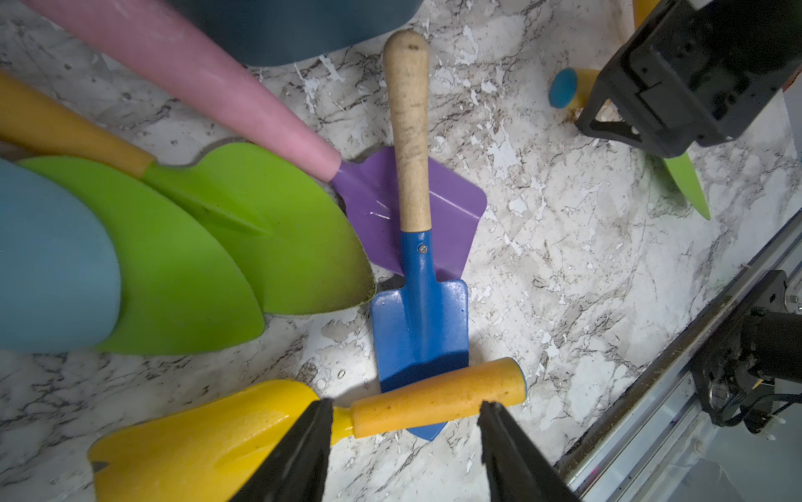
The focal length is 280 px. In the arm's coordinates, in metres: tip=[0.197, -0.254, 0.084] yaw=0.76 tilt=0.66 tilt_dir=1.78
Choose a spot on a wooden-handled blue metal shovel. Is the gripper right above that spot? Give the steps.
Wooden-handled blue metal shovel: pixel (419, 314)
Spot straight below the gripper: (356, 358)
Offset right in the picture ≈ 0.033 m
Offset up in the picture ≈ 0.023 m
Picture right, in the arm's axes = (cos(yaw), sin(yaw)) = (cos(0.76), sin(0.76)) = (0.725, 0.689)
Picture up, in the arm's axes = (-sin(yaw), cos(yaw)) = (-0.689, 0.725)
Move = offset right × picture right + offset up × picture up = 0.033 × (0.725, 0.689) + 0.023 × (-0.689, 0.725) = (0.008, 0.039) m
Goal = tip + move = (0.197, -0.254) + (0.008, 0.039) = (0.205, -0.215) m
Distance to move = √(0.008² + 0.039²) = 0.040 m
Lined up (within 0.02 m)? 0.040 ≥ 0.02, so no
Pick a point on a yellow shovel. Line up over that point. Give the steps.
Yellow shovel: pixel (190, 455)
Spot straight below the gripper: (356, 358)
Offset right in the picture ≈ -0.074 m
Offset up in the picture ≈ -0.025 m
Picture right, in the arm's axes = (cos(yaw), sin(yaw)) = (cos(0.76), sin(0.76)) = (0.725, 0.689)
Picture up, in the arm's axes = (-sin(yaw), cos(yaw)) = (-0.689, 0.725)
Move = offset right × picture right + offset up × picture up = -0.074 × (0.725, 0.689) + (-0.025) × (-0.689, 0.725) = (-0.036, -0.069) m
Goal = tip + move = (0.197, -0.254) + (-0.036, -0.069) = (0.161, -0.323) m
Distance to move = √((-0.036)² + (-0.069)²) = 0.078 m
Lined up before the move (within 0.02 m)? 0.078 ≥ 0.02, so no
